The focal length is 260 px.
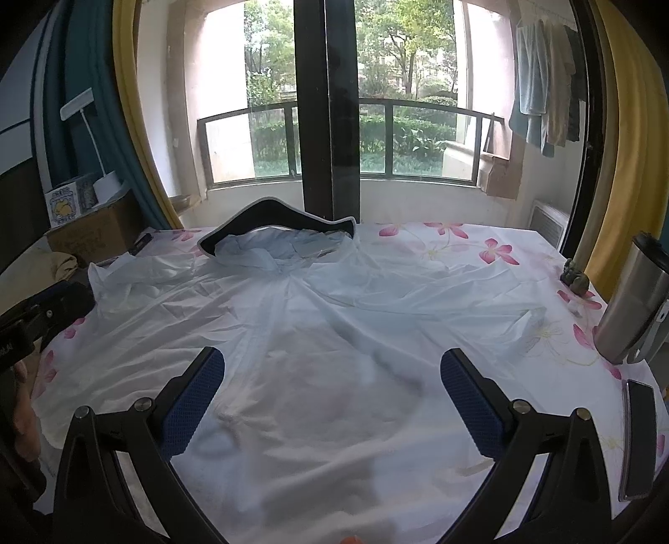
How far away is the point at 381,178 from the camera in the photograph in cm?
177.3

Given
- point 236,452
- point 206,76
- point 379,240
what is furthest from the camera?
point 206,76

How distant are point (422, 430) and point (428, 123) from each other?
2.006m

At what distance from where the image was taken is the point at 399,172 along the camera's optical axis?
180.1 cm

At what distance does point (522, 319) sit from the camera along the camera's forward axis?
273 millimetres

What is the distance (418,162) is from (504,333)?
1824 millimetres

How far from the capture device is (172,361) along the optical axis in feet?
0.848

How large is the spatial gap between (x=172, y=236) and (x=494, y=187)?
204.3 cm

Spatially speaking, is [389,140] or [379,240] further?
[389,140]

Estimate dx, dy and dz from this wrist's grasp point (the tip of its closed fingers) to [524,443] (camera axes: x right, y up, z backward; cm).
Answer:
(5.2, -0.9, 8.4)

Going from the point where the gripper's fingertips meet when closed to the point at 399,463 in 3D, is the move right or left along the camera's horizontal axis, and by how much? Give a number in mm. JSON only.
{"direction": "right", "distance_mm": 53}

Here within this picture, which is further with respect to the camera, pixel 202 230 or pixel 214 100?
pixel 214 100

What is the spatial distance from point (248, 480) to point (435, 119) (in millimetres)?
2132

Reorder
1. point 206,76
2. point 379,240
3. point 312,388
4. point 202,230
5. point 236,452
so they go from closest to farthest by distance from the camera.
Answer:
1. point 236,452
2. point 312,388
3. point 379,240
4. point 202,230
5. point 206,76

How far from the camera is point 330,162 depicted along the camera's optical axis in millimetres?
536

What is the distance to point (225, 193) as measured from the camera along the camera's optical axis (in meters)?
1.843

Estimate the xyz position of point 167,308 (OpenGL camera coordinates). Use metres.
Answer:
(-0.253, -0.046, -0.341)

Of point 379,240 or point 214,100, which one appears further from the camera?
point 214,100

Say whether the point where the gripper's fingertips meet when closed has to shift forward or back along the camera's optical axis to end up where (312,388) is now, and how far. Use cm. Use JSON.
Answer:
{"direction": "forward", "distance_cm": 10.6}

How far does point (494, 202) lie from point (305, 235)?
74.00 inches

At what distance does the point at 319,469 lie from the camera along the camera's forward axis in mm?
165

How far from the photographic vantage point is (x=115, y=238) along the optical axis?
1.541 ft

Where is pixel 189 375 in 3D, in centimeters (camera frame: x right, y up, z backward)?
(-5.3, -3.6, -8.1)

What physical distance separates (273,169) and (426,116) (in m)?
1.251

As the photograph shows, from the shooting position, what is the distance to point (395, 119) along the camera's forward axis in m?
1.582

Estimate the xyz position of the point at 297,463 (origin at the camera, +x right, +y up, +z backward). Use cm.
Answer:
(-2.8, -15.1, -17.1)

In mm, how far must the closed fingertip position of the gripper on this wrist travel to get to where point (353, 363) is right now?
140
